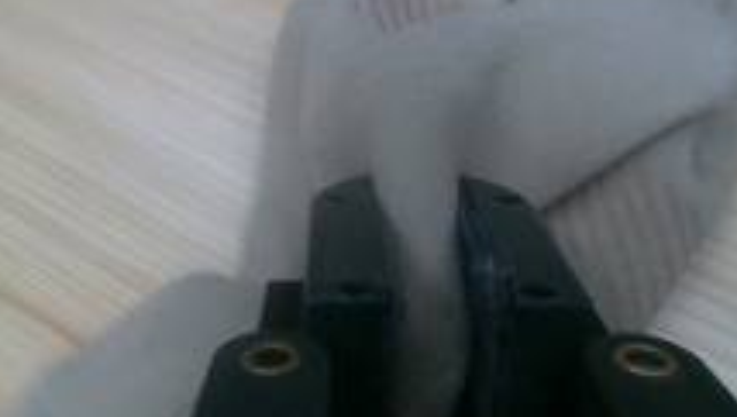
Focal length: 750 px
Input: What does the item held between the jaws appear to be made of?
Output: It appears to be made of a soft textile.
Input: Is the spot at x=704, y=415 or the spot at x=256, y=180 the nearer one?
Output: spot at x=704, y=415
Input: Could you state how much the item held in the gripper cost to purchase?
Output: The price cannot be determined from the photo.
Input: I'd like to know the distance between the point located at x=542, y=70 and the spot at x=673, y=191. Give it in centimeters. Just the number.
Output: 2.6
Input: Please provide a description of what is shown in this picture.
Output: The dark jaws of a gripper are pinching a fold of soft grey fabric, parts of which are ribbed, above a pale surface with a wood-grain pattern.
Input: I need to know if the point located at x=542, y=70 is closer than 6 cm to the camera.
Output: nope
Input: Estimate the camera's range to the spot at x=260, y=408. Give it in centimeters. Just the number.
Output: 6.5
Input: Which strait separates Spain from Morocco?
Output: The Strait of Gibraltar
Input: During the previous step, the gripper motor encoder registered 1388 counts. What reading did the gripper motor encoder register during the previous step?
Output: The encoder registered 1388 counts.
